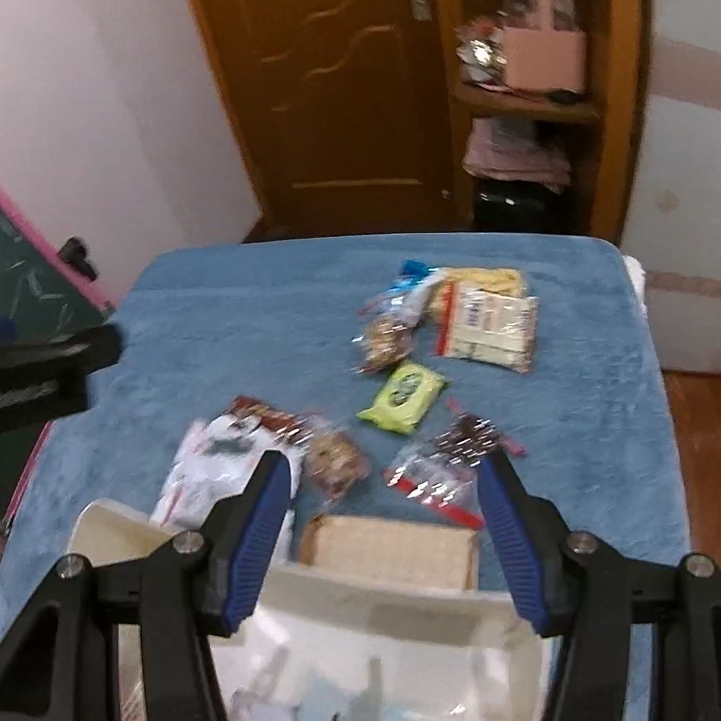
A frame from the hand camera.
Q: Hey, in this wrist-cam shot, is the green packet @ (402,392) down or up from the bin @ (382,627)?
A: Up
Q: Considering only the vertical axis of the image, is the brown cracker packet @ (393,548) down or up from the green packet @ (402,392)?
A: Down
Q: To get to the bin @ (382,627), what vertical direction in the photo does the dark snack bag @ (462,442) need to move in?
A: Down
